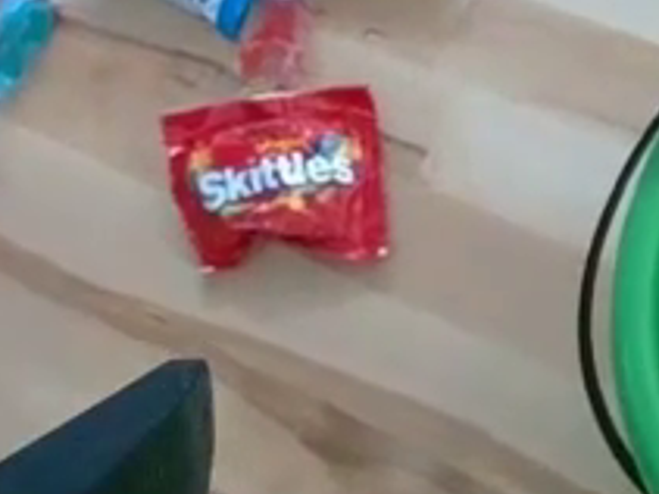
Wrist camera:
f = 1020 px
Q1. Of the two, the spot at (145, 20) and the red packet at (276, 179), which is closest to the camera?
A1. It looks like the red packet at (276, 179) is nearer.

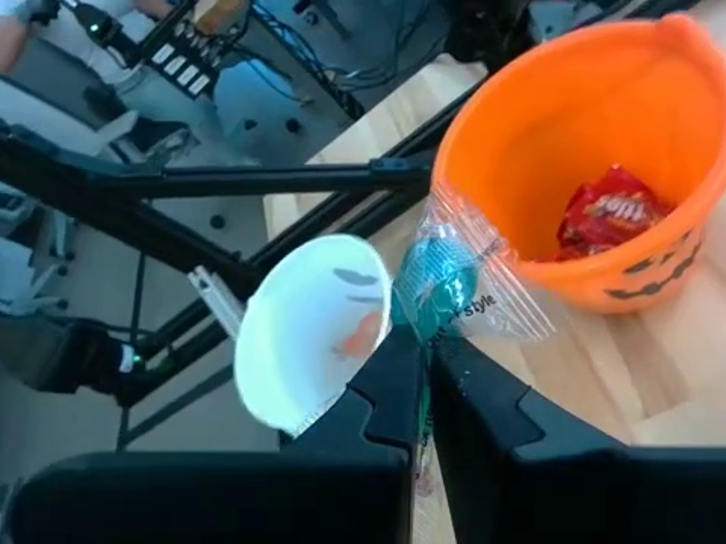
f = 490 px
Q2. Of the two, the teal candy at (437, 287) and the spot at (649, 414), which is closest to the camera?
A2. It looks like the teal candy at (437, 287) is nearer.

